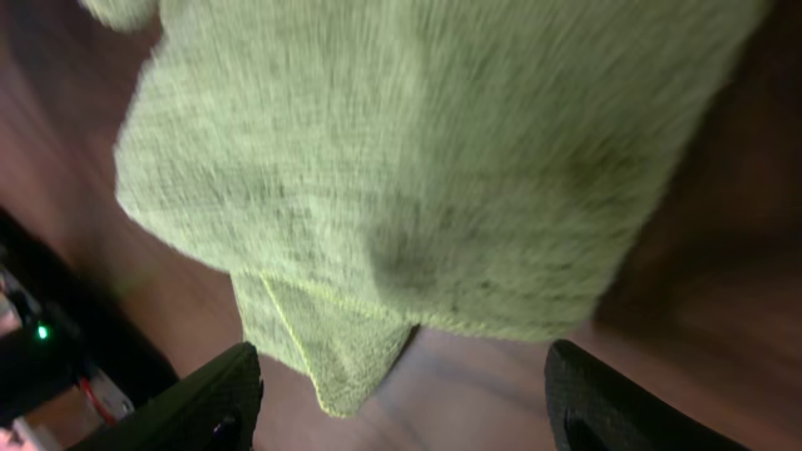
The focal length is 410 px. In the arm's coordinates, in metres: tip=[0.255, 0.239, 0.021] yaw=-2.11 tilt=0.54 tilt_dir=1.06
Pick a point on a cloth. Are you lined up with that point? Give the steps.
Cloth: at (402, 155)
Where the gripper would land: (445, 313)
Offset right in the image ~ -0.015 m
Offset up in the image ~ 0.044 m
Image right, in the arm's axes = (cos(yaw), sin(yaw)) = (cos(-2.11), sin(-2.11)) = (-0.513, -0.858)
Image up, in the arm's axes = (-sin(yaw), cos(yaw)) = (0.858, -0.513)
Move = offset right * image right + offset up * image up = -0.015 * (-0.513, -0.858) + 0.044 * (0.858, -0.513) = (0.045, -0.010) m
Target = tip + move = (0.255, 0.239) + (0.045, -0.010) = (0.300, 0.229) m
Length of the move = sqrt(0.045**2 + (-0.010)**2) = 0.046 m
Lined up (within 0.02 m)? 0.046 >= 0.02, so no
